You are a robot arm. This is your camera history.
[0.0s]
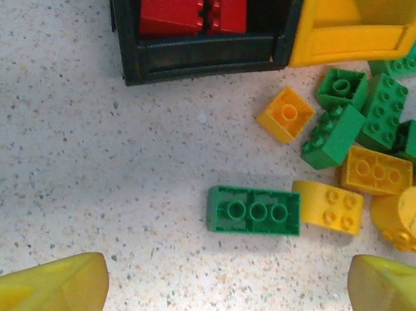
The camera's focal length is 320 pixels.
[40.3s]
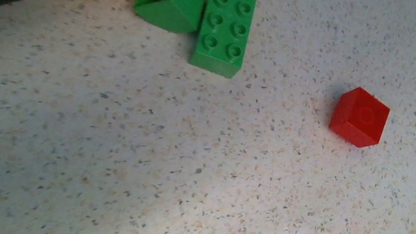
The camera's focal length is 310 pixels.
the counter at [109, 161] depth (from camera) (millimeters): 182
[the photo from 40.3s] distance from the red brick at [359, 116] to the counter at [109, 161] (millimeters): 172
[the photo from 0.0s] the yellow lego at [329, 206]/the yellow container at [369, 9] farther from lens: yellow container
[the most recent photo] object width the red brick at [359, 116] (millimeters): 38
